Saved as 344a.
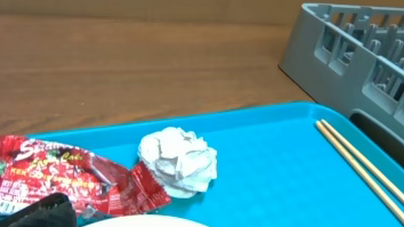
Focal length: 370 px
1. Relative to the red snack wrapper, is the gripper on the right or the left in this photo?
Right
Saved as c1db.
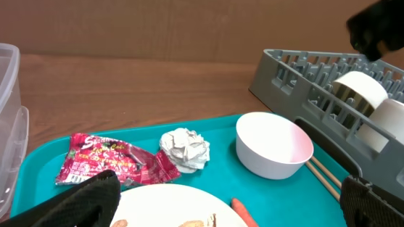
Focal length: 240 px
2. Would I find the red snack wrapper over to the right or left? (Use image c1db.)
Left
